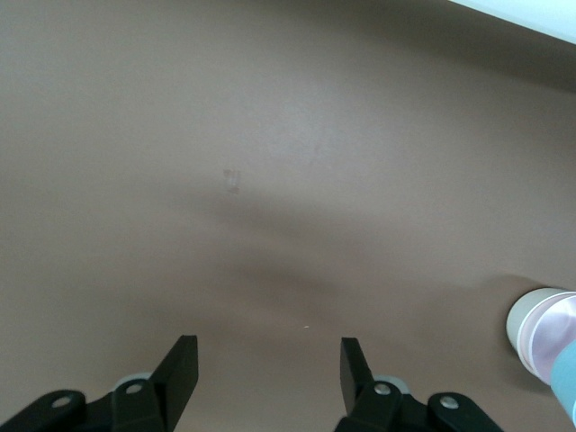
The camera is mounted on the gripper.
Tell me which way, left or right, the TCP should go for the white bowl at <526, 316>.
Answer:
right
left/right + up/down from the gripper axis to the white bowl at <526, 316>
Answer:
right 30.6 cm; down 8.2 cm
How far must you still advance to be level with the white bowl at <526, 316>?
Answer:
26.4 cm
